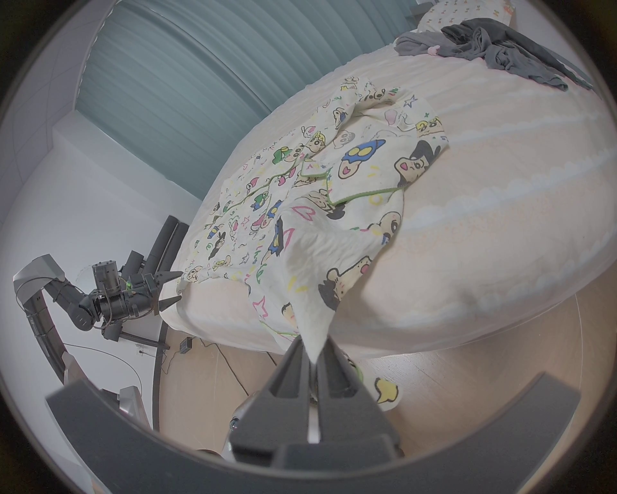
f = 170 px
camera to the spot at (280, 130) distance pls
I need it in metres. Roughly 0.536 m from the viewpoint.
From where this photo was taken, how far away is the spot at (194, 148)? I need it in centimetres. I'd estimate 150.8 cm.
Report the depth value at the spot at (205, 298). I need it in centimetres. The spot at (205, 298) sits about 27.4 cm away.
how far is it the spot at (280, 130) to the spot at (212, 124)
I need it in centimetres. About 142.4 cm, straight-line.
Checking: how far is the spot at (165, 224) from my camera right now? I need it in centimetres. Looks like 173.1 cm.
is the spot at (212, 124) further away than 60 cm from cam Yes
